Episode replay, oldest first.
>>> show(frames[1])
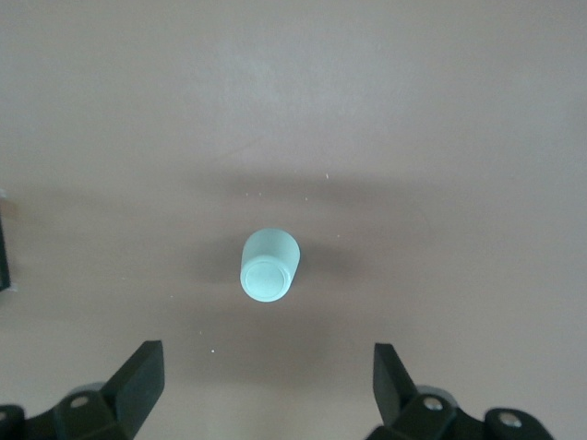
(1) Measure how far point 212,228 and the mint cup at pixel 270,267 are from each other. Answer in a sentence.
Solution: The direct distance between point 212,228 and the mint cup at pixel 270,267 works out to 12.0 cm.
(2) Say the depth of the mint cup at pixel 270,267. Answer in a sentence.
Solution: From the viewpoint of this photo, the mint cup at pixel 270,267 is 39.4 cm away.
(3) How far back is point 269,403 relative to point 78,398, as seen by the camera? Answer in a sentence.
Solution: With point 78,398 set to zero depth, point 269,403 sits at 42.3 cm.
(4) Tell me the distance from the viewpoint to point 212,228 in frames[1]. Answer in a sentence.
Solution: The distance between the lens and point 212,228 in frames[1] is 47.2 cm.
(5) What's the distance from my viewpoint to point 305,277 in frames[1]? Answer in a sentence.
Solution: The depth of point 305,277 in frames[1] is 48.8 cm.
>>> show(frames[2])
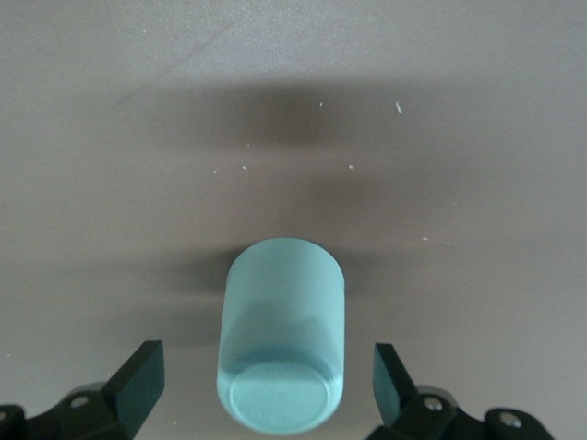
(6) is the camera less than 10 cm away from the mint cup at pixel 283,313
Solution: No
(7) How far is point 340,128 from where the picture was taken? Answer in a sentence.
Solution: The distance between the lens and point 340,128 is 19.1 cm.
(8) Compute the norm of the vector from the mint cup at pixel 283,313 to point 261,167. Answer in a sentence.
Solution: The vector from the mint cup at pixel 283,313 to point 261,167 has a length of 8.1 cm.
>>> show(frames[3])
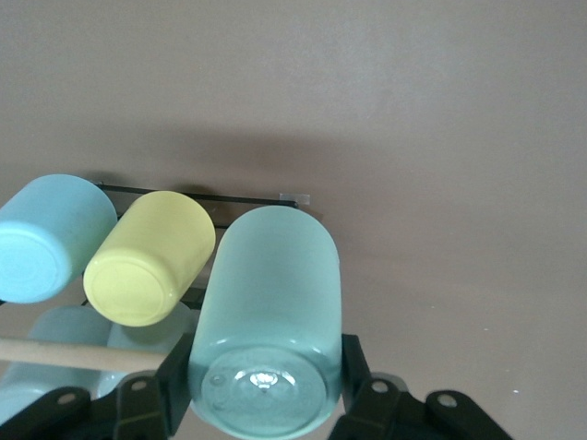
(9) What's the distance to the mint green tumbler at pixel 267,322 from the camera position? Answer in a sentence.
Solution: The photo places the mint green tumbler at pixel 267,322 at a depth of 12.7 cm.
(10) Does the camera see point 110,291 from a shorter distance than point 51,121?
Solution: Yes
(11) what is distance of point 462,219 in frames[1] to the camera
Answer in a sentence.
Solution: Along the camera's viewing axis, point 462,219 in frames[1] is 46.5 cm out.
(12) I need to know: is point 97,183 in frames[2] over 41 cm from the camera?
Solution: No
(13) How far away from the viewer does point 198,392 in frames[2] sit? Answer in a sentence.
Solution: Along the camera's viewing axis, point 198,392 in frames[2] is 27.0 cm out.
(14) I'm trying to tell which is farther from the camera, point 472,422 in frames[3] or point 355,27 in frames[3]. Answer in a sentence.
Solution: Of point 472,422 in frames[3] and point 355,27 in frames[3], the more remote from the camera is point 355,27 in frames[3].
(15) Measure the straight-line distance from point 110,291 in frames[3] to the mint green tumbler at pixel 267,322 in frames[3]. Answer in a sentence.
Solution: Going straight from point 110,291 in frames[3] to the mint green tumbler at pixel 267,322 in frames[3] covers 14.2 cm.
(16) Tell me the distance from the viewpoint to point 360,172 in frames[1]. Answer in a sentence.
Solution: Along the camera's viewing axis, point 360,172 in frames[1] is 45.2 cm out.
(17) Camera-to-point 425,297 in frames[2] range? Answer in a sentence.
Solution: The camera sees point 425,297 in frames[2] at a depth of 23.5 cm.
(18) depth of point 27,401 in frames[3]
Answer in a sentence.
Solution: Relative to the camera, point 27,401 in frames[3] sits at a depth of 24.1 cm.
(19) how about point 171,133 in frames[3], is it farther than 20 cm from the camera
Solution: Yes
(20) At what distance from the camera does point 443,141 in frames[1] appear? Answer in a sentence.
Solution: The distance from the camera to point 443,141 in frames[1] is 44.0 cm.
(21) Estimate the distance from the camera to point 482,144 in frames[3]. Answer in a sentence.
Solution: The z-distance from the camera to point 482,144 in frames[3] is 33.8 cm.
